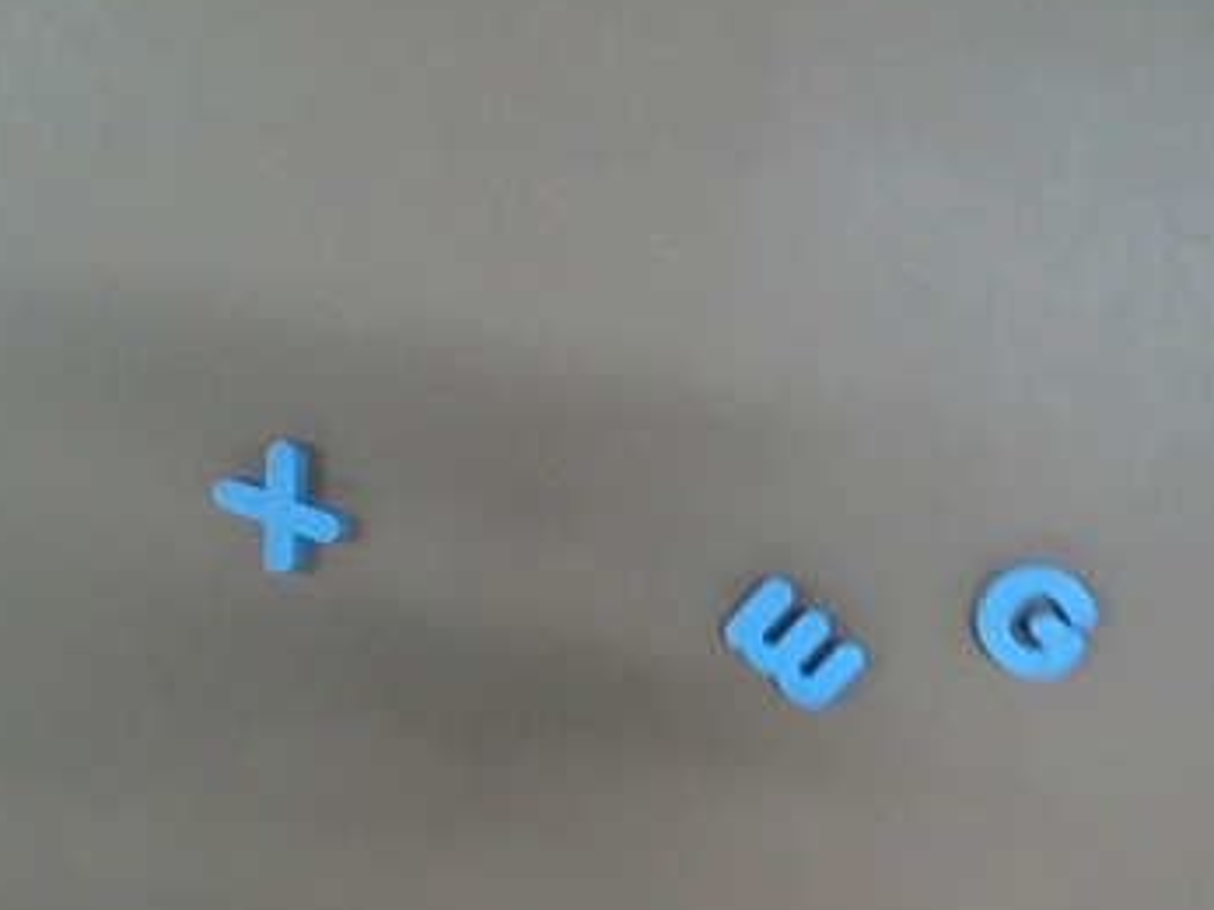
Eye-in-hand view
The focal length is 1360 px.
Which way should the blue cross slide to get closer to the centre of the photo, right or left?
right
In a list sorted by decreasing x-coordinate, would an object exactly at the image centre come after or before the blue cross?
before
